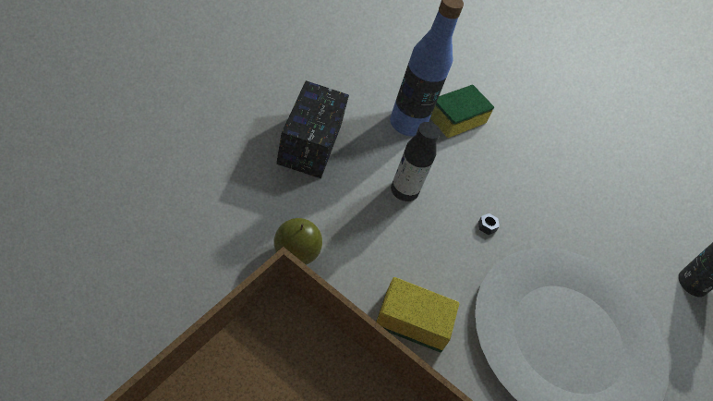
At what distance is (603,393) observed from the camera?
31.99 inches

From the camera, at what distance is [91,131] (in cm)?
91.0

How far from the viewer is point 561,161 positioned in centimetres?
106.6

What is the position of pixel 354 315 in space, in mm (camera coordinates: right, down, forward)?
(-3, 133, 757)

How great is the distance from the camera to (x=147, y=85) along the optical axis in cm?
98.4

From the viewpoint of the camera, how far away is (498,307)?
2.799 feet

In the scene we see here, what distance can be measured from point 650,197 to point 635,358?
31.7 cm

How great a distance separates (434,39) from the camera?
90.3 centimetres

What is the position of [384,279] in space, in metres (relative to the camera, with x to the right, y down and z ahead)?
(0.037, 0.103, 0.857)

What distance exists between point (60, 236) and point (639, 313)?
76.1cm

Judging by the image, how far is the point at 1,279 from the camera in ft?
2.478

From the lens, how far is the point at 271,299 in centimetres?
80.3

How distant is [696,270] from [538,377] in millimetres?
309

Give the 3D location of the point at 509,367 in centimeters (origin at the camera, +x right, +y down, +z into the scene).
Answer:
(18.8, 20.5, 80.1)

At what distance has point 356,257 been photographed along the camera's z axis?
870 millimetres
